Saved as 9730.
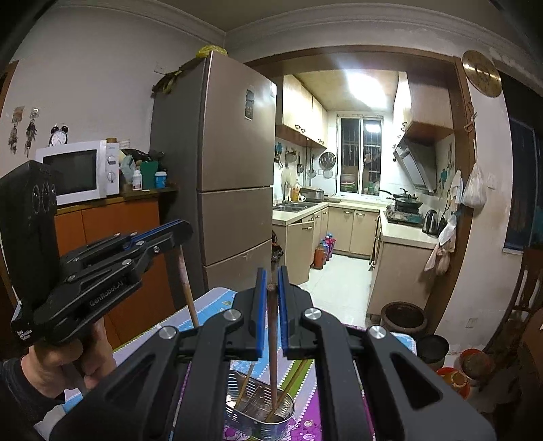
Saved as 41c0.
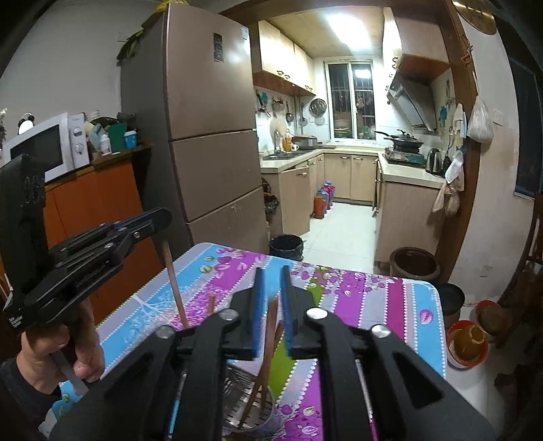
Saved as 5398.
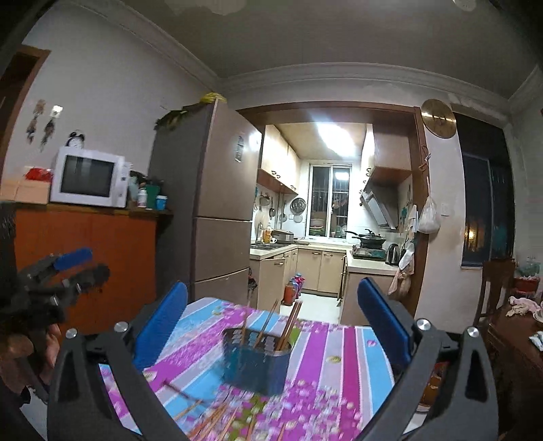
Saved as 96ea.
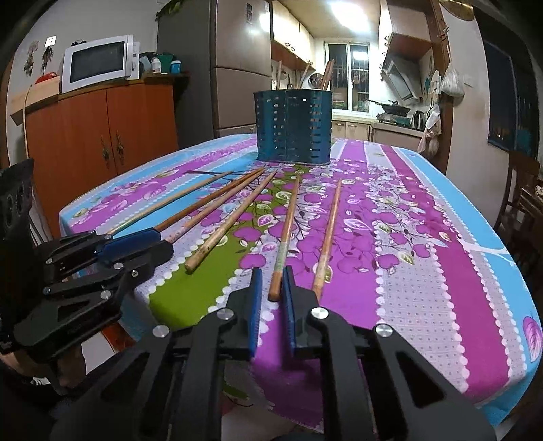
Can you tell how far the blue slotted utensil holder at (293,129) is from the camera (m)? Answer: That's 0.34 m.
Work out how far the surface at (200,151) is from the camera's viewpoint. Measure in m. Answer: Estimated at 0.56 m.
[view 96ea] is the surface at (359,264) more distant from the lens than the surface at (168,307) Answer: Yes.
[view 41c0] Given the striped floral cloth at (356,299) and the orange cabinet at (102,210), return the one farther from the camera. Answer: The orange cabinet, I'd say.
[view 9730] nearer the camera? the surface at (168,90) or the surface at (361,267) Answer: Should be the surface at (168,90).
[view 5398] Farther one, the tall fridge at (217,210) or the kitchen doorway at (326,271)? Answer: The kitchen doorway lies farther out.
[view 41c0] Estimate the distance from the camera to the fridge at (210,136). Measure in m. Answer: It's roughly 0.83 m from the lens.
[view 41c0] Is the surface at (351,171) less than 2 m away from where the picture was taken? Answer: No.
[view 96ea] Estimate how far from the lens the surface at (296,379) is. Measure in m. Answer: About 0.08 m.
